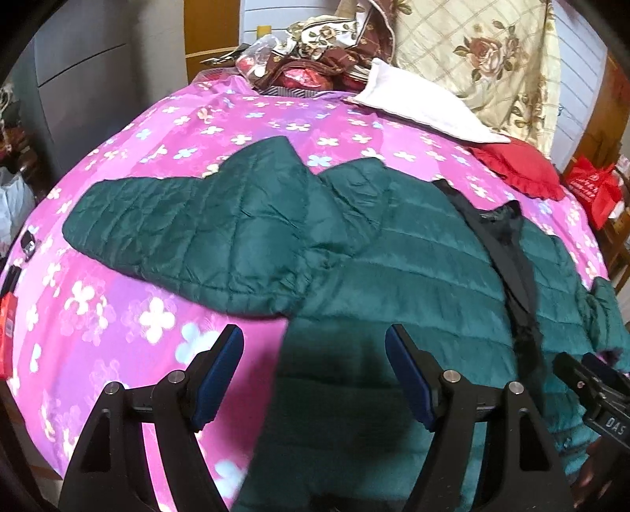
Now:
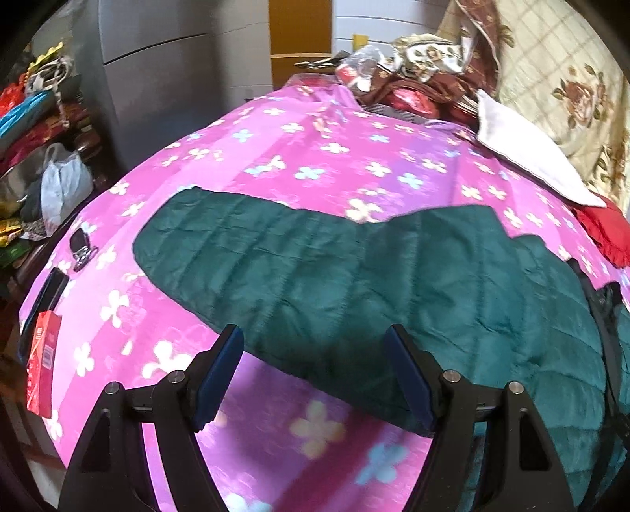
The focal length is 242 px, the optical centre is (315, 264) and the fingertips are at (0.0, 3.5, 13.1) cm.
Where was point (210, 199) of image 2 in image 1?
[110, 185]
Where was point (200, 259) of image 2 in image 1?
[98, 223]
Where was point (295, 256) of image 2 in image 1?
[152, 207]
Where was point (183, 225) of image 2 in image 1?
[91, 205]
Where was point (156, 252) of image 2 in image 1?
[75, 227]
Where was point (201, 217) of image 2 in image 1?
[102, 197]
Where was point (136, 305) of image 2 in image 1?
[64, 267]
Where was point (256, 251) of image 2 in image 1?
[130, 210]
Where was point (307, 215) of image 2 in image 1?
[168, 180]
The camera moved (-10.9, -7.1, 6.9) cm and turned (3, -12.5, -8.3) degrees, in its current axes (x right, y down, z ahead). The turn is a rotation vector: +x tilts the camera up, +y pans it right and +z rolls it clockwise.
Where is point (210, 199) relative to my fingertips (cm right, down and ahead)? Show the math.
In image 1: (110, 185)
Lens distortion: too large to triangulate
Depth ≈ 25.0 cm
Right of the camera ≈ -11.9 cm
Down from the camera ≈ -7.3 cm
Offset = (right, down, depth) - fingertips = (-11.9, -7.3, 25.0) - (0.0, 3.5, 13.1) = (-11.9, -10.8, 11.9) cm
Between the fingers? no
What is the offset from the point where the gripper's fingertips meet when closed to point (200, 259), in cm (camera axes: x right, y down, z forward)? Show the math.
In image 1: (98, 223)
Lens distortion: too large to triangulate
Depth ≈ 19.8 cm
Right of the camera ≈ -10.2 cm
Down from the camera ≈ -0.4 cm
Offset = (right, down, depth) - fingertips = (-10.2, -0.4, 19.8) - (0.0, 3.5, 13.1) = (-10.2, -3.9, 6.7) cm
Between the fingers? no
